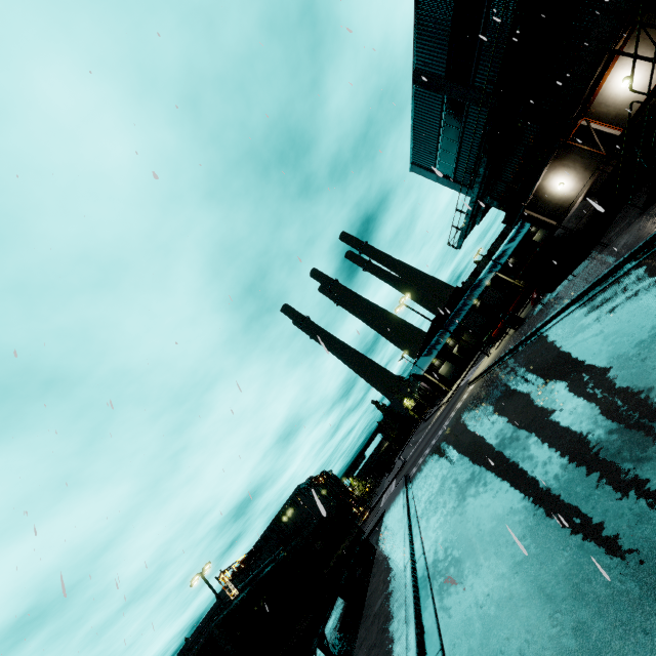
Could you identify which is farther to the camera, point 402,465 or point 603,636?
point 402,465

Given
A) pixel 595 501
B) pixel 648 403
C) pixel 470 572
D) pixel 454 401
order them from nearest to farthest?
1. pixel 595 501
2. pixel 648 403
3. pixel 470 572
4. pixel 454 401

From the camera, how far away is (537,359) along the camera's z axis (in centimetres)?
1346

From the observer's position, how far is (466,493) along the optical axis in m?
10.4

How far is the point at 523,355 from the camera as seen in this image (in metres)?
17.1

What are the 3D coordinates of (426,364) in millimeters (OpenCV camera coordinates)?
(18188, 6691, 60312)

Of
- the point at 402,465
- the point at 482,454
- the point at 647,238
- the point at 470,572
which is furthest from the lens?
the point at 402,465

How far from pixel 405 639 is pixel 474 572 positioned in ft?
6.63

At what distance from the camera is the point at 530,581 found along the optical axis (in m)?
4.76

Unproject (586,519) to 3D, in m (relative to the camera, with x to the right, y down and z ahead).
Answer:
(3.56, 2.63, 4.51)

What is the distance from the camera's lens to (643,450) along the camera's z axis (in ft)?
14.3

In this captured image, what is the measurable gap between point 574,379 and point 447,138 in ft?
76.4

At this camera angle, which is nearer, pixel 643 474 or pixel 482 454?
pixel 643 474

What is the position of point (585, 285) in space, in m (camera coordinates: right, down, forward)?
(9.82, -1.62, 12.50)

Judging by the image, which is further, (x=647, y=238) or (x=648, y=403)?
(x=647, y=238)

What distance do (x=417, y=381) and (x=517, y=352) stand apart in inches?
2079

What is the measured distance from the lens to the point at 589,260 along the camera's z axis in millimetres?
16172

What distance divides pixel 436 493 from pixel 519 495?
8789 millimetres

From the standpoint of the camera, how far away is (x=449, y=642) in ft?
18.7

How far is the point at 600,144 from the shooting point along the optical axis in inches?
683

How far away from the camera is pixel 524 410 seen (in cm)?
1052

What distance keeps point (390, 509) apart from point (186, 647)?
5045 cm

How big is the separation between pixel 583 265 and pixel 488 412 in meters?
9.13
